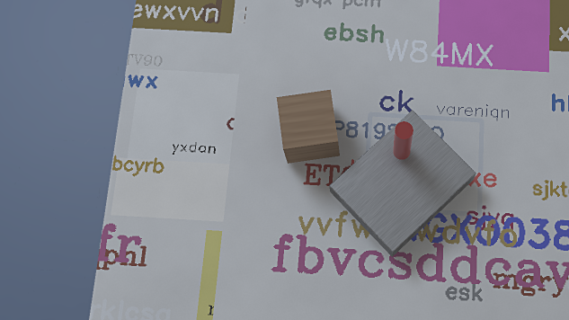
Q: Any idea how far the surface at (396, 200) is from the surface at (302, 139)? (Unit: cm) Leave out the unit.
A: 7.4
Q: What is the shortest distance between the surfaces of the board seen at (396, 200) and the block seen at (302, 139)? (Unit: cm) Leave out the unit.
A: 1.4
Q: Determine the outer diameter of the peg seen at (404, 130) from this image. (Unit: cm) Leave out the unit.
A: 1.2
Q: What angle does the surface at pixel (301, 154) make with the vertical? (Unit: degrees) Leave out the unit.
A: 0
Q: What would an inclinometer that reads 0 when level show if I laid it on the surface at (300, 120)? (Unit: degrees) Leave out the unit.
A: 0
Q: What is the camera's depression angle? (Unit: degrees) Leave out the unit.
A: 74
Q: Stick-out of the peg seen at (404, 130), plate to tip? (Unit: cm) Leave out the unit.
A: 5.0
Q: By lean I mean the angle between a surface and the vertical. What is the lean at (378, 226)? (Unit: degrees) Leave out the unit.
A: 90
